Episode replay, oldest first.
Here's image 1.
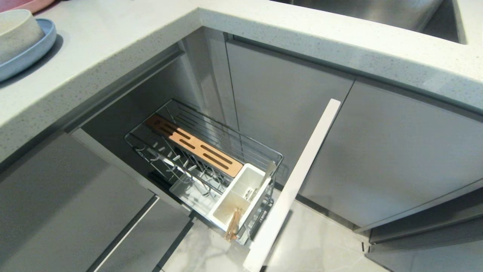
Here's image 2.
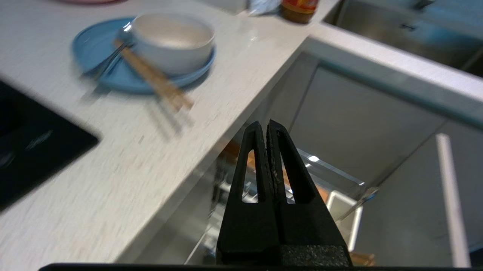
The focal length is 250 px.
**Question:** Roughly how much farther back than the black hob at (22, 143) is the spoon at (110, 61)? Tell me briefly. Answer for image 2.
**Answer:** By about 8.8 centimeters.

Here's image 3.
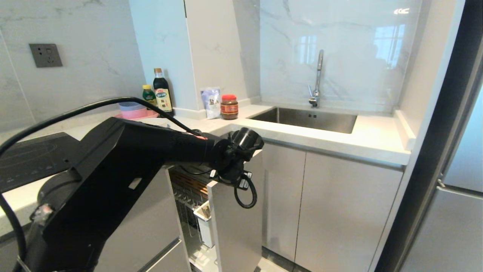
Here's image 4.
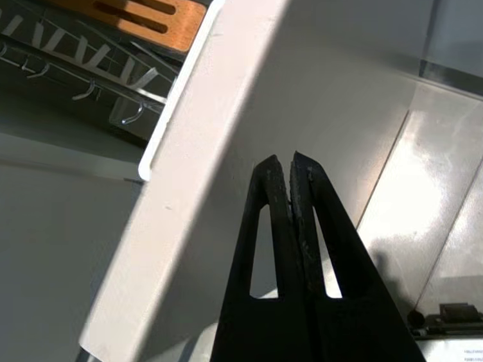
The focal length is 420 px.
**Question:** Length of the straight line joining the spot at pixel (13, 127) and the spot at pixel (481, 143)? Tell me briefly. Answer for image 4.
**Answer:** ~78.3 centimeters

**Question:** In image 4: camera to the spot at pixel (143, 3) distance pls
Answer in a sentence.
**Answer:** I'd estimate 41.4 centimeters.

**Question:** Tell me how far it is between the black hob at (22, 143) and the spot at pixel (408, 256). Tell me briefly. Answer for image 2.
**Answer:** Somewhere around 56.1 centimeters.

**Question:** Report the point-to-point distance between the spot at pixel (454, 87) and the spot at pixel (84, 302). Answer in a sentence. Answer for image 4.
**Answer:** It's about 76.3 centimeters.

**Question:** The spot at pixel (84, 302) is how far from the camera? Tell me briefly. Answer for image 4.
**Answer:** Roughly 48.9 centimeters.

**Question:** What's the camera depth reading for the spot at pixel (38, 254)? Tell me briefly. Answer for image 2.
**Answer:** About 18.9 centimeters from the camera.

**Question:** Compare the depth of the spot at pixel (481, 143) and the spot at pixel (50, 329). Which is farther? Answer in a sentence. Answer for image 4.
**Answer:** The spot at pixel (481, 143) sits farther back.

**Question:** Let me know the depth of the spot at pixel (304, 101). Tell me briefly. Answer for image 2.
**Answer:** Roughly 68.7 centimeters.

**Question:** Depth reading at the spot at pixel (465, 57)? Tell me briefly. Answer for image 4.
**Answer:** 65.8 centimeters.

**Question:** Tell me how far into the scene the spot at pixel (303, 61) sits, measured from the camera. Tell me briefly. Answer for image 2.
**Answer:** Approximately 61.2 centimeters.

